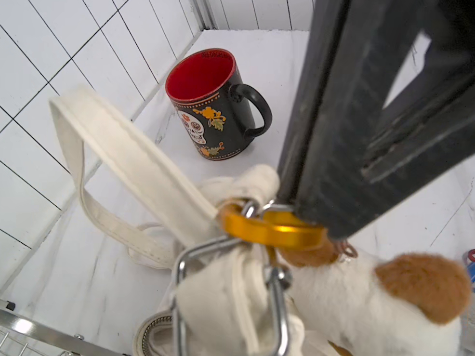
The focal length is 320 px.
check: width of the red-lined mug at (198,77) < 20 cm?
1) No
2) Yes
2
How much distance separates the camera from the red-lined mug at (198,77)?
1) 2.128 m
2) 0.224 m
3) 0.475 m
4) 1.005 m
3
